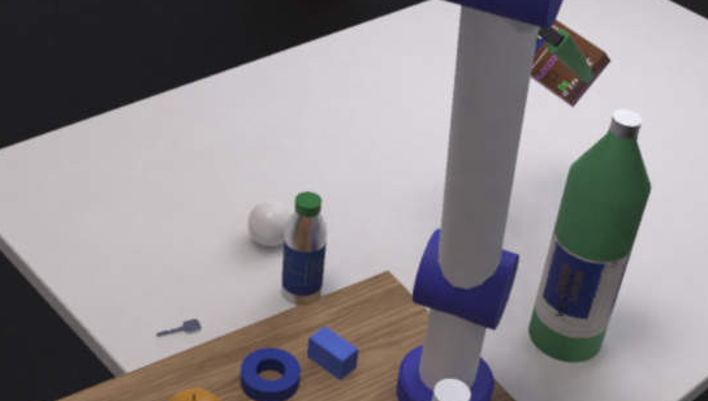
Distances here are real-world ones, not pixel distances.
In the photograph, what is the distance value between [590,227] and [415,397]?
25.6 cm

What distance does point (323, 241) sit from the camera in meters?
1.238

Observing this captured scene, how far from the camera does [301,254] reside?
123.6cm

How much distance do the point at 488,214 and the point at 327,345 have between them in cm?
31.3

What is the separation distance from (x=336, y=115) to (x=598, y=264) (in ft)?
1.881

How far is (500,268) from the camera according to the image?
3.426ft

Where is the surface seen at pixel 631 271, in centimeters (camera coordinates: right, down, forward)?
(35.8, 9.1, 138.7)

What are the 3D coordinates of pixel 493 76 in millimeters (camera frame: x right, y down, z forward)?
(107, -95, 827)

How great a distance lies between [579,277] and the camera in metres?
1.173

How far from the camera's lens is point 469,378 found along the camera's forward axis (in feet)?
3.740

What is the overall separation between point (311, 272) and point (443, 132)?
0.433m

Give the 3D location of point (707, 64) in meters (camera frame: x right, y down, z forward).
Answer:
(0.605, -0.233, 1.838)

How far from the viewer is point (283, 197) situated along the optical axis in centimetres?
144.6

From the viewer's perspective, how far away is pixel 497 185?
3.052 ft

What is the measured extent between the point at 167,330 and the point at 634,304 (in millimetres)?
568

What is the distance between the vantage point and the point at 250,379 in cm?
116.1

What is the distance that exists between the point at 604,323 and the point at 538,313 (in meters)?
0.076

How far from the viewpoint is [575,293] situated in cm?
118.7
